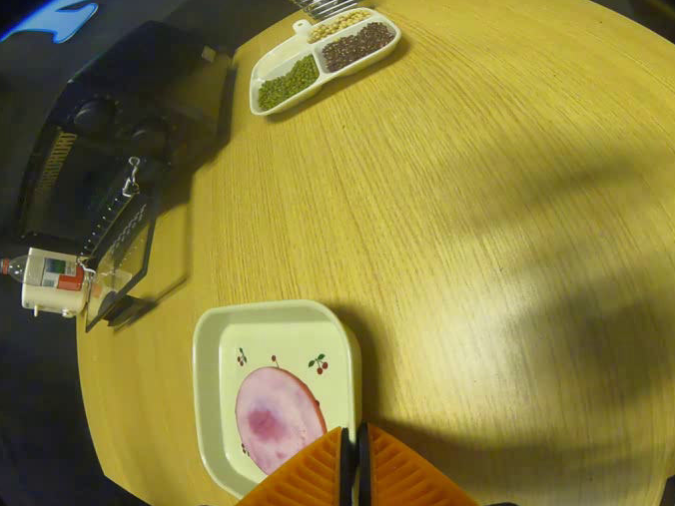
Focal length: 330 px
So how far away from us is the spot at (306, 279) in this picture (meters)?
It's about 0.182 meters away.

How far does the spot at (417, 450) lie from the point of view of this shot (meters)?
It's 0.116 meters away.

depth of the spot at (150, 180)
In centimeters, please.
Estimated at 28.4 centimeters.

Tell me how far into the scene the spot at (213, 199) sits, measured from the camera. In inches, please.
About 10.8 inches.

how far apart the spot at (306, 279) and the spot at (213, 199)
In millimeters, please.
Straight line: 154 millimeters.

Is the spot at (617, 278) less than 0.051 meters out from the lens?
no

